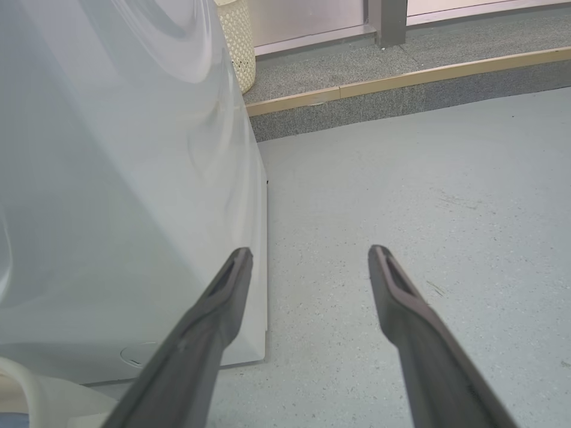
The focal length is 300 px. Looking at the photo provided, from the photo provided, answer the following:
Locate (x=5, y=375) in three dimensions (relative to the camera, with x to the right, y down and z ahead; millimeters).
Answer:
(-271, 157, 290)

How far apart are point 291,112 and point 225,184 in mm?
521

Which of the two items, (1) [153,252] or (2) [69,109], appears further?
(1) [153,252]

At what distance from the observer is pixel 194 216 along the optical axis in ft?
0.90

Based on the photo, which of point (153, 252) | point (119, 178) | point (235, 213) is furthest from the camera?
point (235, 213)

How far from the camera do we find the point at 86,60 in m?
0.17

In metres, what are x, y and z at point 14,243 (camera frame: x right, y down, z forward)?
(-0.192, 0.021, 0.216)

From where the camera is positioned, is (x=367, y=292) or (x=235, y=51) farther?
(x=235, y=51)

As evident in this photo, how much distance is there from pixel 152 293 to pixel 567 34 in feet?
3.99

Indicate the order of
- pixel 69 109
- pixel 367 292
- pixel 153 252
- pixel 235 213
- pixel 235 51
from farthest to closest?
pixel 235 51
pixel 367 292
pixel 235 213
pixel 153 252
pixel 69 109

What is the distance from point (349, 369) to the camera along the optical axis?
41.4 cm

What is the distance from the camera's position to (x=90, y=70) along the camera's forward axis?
0.17 metres

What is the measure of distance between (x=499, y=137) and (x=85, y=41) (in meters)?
0.84

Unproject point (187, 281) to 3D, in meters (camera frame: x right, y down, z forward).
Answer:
(-0.085, 0.058, 0.261)

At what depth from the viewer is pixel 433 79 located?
2.531ft

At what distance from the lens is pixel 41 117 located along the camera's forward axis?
0.501ft

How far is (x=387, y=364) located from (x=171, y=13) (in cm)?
50.5

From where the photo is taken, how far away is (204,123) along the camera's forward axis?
1.142 ft

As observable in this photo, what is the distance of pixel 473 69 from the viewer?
753 millimetres

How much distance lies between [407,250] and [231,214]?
0.34 m

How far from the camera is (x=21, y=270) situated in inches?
9.33

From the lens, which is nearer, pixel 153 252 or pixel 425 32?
pixel 153 252

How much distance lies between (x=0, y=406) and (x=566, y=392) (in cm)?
67.4
